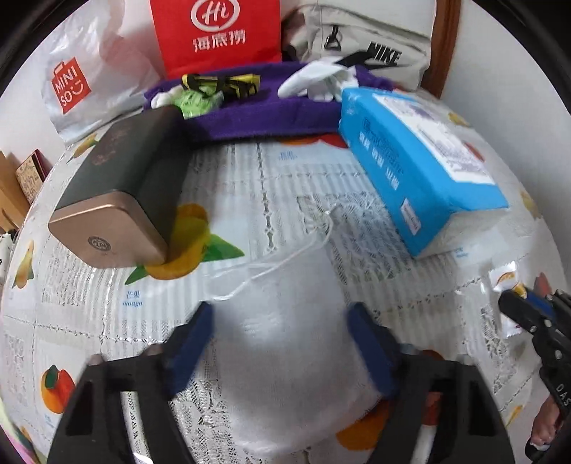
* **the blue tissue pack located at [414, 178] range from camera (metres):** 0.112
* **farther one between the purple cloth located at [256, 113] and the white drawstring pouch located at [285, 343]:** purple cloth
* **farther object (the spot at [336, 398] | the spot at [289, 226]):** spot at [289, 226]
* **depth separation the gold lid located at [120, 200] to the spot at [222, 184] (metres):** 0.087
